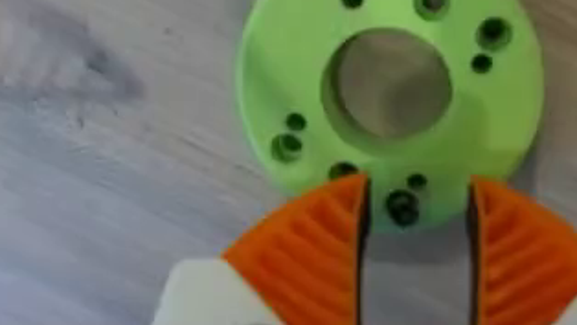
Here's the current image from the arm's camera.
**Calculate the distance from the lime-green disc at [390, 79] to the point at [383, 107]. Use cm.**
roughly 0.9 centimeters

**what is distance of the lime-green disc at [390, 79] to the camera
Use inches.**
roughly 7.8 inches

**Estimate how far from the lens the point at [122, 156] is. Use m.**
roughly 0.242 meters

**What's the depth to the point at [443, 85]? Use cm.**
roughly 18.6 centimeters

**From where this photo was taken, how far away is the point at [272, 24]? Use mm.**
roughly 200 millimeters

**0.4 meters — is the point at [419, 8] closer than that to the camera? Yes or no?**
yes

